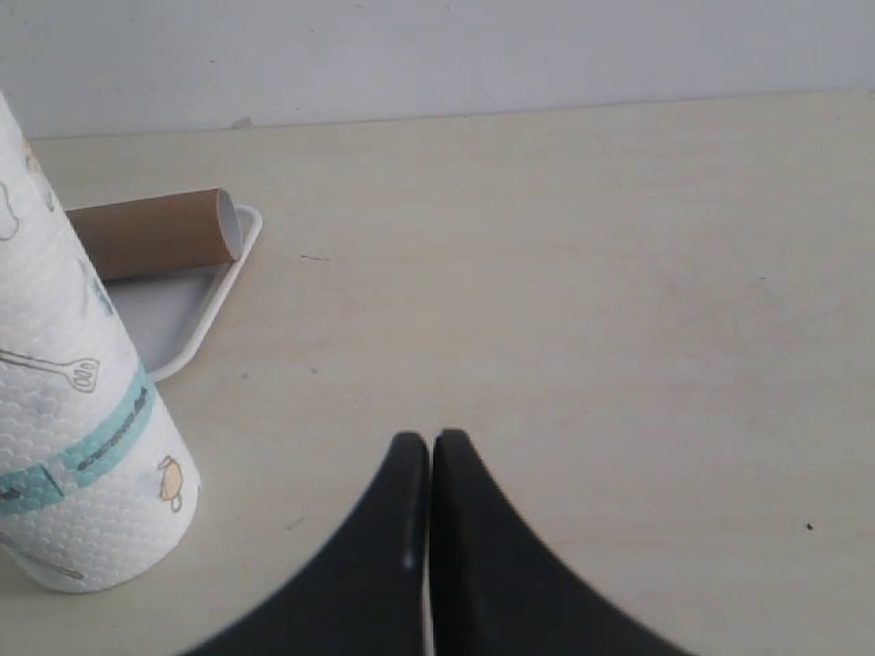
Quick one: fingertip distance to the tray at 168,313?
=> 35.0 centimeters.
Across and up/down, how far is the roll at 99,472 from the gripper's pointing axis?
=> Left by 12.4 centimeters and down by 7.8 centimeters.
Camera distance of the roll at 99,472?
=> 25.4 centimeters.
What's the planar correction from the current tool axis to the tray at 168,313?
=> Left by 16.4 centimeters and down by 8.6 centimeters.
